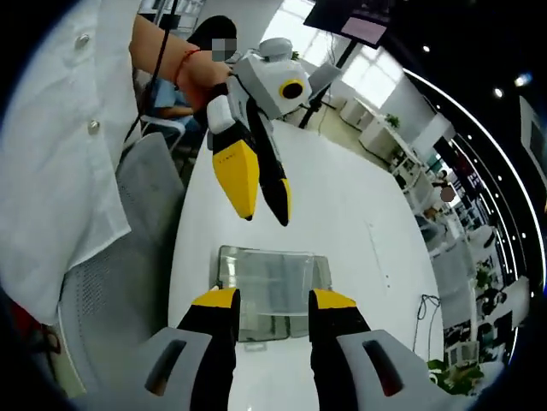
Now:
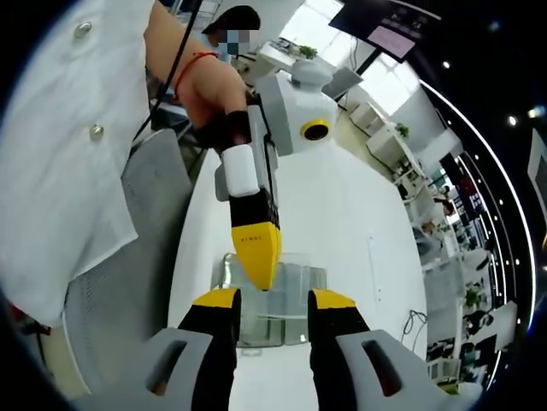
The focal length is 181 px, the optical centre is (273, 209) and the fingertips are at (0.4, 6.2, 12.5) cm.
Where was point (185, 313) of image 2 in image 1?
[184, 313]
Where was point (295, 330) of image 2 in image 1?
[300, 323]
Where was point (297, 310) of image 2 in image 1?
[300, 306]
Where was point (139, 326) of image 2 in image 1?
[138, 327]
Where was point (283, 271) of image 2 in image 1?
[281, 263]
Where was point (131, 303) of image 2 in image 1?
[129, 303]
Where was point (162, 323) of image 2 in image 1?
[162, 324]
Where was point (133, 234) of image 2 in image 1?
[127, 227]
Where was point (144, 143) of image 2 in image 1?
[135, 145]
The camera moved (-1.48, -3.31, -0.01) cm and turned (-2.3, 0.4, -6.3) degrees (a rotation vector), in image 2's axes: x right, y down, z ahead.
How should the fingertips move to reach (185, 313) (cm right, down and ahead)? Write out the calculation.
In image 1: (184, 313)
Lens distortion: too large to triangulate
Depth by eye ≈ 24.1 cm
Right of the camera ≈ -14.9 cm
Down from the camera ≈ 17.4 cm
From the fingertips = (right, down, depth) - fingertips = (-14.9, 17.4, 24.1) - (0.4, 6.2, 12.5) = (-15.3, 11.2, 11.6) cm
Between the fingers? no
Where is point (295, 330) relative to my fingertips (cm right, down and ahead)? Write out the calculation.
In image 1: (300, 323)
Lens distortion: too large to triangulate
Depth by eye ≈ 29.0 cm
Right of the camera ≈ 4.1 cm
Down from the camera ≈ 23.0 cm
From the fingertips = (right, down, depth) - fingertips = (4.1, 23.0, 29.0) - (0.4, 6.2, 12.5) = (3.7, 16.8, 16.5) cm
Between the fingers? no
